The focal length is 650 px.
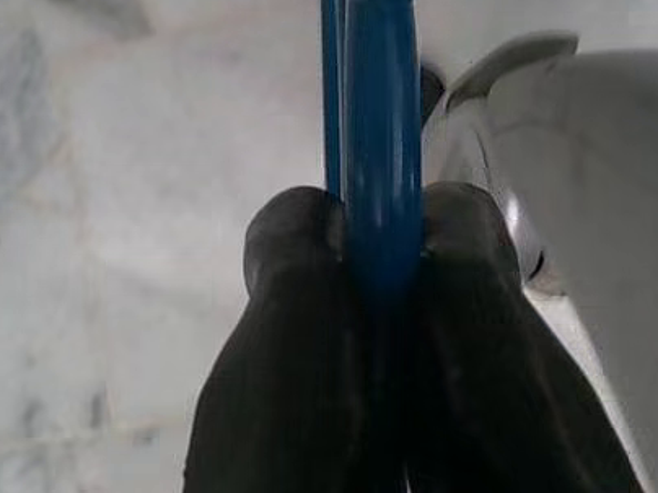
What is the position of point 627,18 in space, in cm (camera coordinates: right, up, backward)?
(26.0, 19.8, -55.1)

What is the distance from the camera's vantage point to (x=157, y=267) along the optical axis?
0.666 m

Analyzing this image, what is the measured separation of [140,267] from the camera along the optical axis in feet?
2.191

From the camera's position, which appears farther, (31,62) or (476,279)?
(31,62)

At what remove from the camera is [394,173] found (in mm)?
73

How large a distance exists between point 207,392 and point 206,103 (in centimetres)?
57.3

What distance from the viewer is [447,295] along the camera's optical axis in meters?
0.071

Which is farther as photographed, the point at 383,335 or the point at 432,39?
the point at 432,39

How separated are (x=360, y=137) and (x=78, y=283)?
2.188ft

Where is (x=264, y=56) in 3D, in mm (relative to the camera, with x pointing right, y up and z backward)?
(-59, 175, -585)

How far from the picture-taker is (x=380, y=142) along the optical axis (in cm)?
7.2

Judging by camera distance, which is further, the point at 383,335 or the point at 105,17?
the point at 105,17

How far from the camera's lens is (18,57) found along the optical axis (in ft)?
1.970

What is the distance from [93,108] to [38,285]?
0.674 ft

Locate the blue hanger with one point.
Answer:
(378, 178)

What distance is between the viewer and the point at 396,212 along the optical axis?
0.074m

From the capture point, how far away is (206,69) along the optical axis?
596 millimetres

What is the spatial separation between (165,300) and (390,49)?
0.636 m
